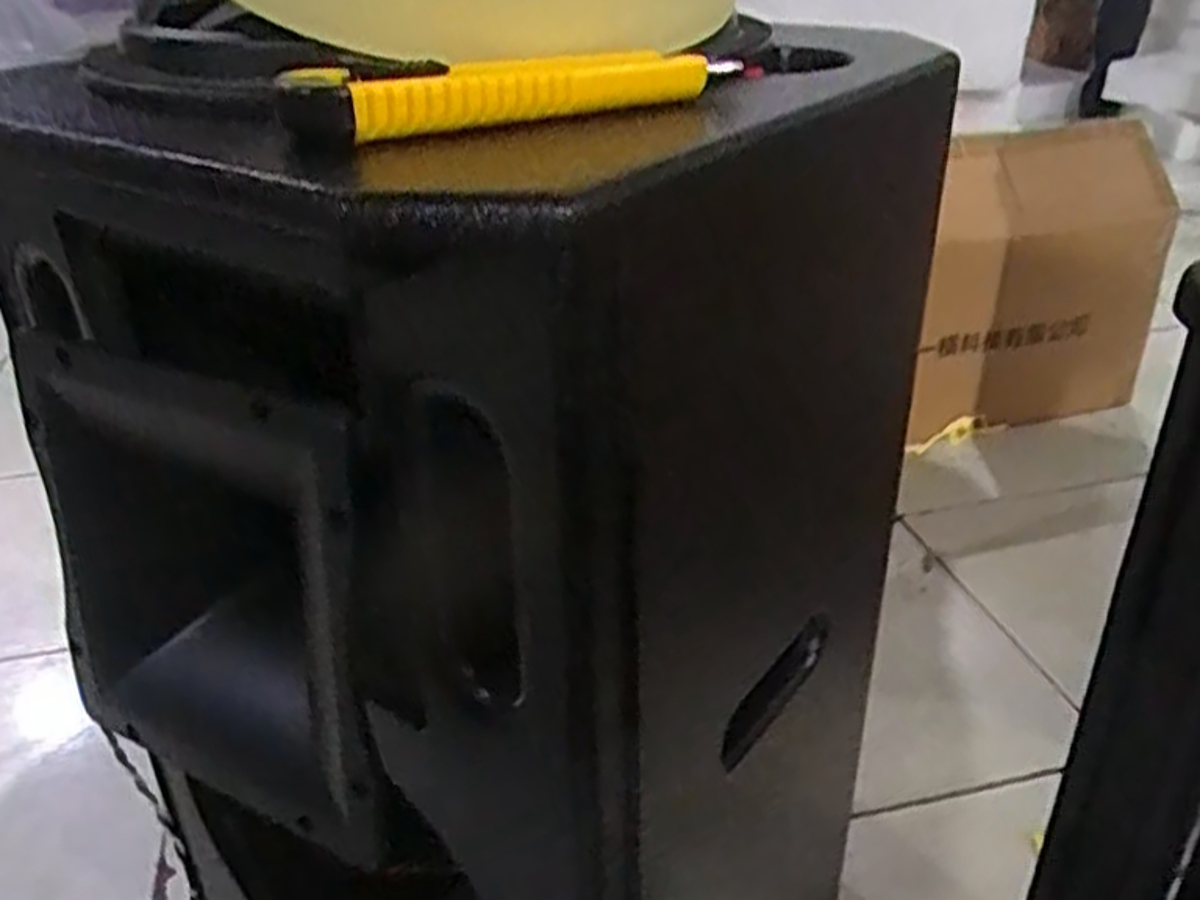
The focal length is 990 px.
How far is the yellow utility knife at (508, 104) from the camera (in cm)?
31.1
